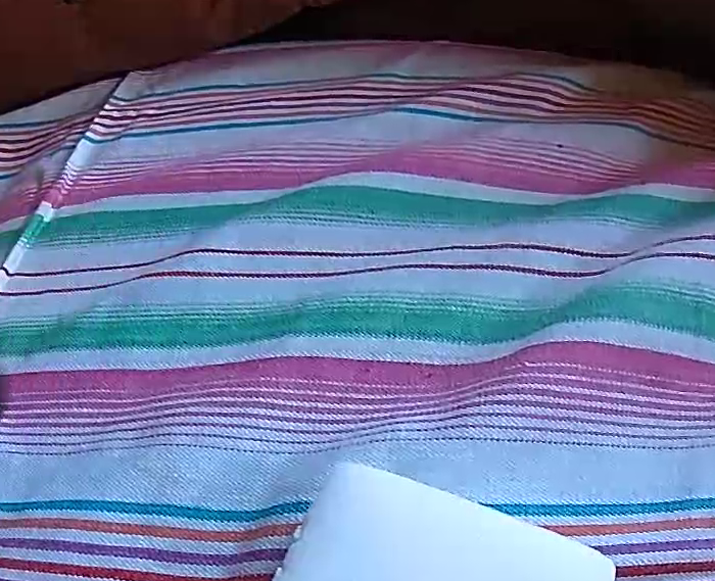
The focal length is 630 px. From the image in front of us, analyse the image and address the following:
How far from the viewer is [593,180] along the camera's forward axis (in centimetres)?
19.2

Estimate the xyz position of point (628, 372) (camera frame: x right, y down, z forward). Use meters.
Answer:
(0.065, 0.017, 0.140)

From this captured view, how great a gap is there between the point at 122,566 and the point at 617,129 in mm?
207

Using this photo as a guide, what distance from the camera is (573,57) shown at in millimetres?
252

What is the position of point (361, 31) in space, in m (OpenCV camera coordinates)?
(0.001, -0.121, 0.273)

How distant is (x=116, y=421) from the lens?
14.3 centimetres

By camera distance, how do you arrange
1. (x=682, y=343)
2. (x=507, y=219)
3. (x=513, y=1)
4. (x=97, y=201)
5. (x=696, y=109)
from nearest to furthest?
(x=682, y=343) → (x=507, y=219) → (x=97, y=201) → (x=696, y=109) → (x=513, y=1)

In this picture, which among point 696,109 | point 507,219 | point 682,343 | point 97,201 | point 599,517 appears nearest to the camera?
point 599,517

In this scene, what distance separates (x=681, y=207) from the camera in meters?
0.177

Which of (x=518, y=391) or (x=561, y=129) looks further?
(x=561, y=129)

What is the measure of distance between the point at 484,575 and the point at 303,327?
79mm

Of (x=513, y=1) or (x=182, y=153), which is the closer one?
(x=182, y=153)

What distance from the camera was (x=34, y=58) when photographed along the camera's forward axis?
0.798 feet

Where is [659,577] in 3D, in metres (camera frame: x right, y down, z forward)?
(0.064, 0.056, 0.111)

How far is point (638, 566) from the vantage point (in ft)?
0.369

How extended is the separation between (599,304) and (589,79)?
13.0cm

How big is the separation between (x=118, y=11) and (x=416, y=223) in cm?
16.9

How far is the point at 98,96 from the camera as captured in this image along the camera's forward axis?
0.259m

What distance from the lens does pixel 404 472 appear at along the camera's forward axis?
12.7 cm

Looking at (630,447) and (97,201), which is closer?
(630,447)

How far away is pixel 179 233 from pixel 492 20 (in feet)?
0.546

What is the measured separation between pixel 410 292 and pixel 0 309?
0.124m

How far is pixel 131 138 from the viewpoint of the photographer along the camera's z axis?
0.227 m
